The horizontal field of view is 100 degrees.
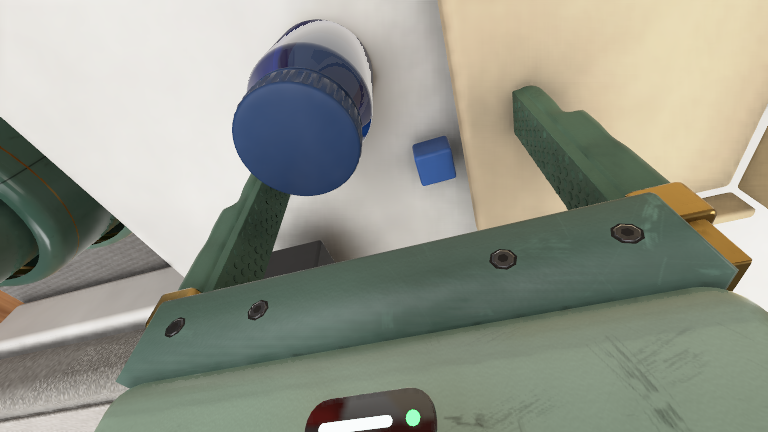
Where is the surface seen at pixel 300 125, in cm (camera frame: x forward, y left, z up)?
(10.7, 2.8, 3.0)

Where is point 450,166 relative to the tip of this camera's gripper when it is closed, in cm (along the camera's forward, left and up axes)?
(4.2, -3.7, -0.2)

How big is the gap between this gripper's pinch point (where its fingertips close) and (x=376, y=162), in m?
0.061

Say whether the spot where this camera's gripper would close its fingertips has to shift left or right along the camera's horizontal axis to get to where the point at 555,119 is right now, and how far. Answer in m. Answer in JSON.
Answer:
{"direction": "right", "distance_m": 0.054}

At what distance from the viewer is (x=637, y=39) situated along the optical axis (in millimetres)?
122

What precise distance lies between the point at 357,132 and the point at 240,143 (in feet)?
0.133

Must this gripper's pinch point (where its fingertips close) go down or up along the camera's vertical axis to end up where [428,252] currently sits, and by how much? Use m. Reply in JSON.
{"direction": "down", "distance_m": 0.039}

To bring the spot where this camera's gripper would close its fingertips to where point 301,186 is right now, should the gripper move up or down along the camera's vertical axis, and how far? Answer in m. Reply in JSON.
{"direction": "down", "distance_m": 0.020}

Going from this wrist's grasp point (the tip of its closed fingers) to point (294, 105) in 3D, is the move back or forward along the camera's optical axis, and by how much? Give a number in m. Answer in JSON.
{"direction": "back", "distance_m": 0.047}

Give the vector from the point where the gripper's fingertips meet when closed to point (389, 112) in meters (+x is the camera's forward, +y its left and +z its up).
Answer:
(0.038, -0.001, 0.029)

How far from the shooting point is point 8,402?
1.058 m

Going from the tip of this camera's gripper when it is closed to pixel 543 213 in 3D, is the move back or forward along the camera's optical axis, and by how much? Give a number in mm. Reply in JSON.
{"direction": "forward", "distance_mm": 28}

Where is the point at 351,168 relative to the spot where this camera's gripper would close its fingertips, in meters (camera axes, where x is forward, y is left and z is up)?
(-0.031, 0.014, -0.014)

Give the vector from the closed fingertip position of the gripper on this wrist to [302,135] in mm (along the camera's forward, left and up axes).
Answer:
(-40, 30, -4)

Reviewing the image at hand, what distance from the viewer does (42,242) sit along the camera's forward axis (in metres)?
0.344

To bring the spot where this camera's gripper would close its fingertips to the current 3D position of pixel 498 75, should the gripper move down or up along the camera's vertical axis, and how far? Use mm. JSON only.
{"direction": "up", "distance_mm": 25}

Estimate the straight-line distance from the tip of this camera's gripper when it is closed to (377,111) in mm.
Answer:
48

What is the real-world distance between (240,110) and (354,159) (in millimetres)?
40

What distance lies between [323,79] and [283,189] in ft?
0.142

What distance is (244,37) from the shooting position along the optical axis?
6.34 inches
